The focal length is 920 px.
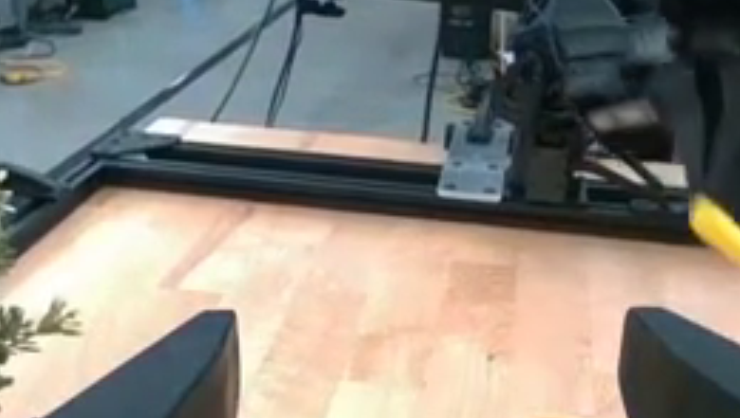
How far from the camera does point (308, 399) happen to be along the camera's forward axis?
1.667 feet

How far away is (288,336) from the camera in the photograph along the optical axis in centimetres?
56.7

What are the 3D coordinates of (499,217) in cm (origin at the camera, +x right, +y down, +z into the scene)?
(10.1, 0.6, 72.7)

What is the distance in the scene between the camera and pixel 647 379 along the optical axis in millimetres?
100

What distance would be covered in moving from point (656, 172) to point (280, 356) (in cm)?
42.3

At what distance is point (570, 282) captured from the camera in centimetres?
64.4

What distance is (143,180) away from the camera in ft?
2.525

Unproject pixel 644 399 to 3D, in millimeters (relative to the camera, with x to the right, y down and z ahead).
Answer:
(30, 21, 101)

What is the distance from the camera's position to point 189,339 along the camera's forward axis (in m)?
0.096

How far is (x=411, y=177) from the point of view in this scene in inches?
30.62

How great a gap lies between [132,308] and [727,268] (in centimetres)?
42.0

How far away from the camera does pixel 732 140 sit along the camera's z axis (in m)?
0.425

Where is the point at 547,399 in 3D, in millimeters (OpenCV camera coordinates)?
(99, 106, 517)

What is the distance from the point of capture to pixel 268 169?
79.7 centimetres

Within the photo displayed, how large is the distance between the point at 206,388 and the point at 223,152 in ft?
2.441
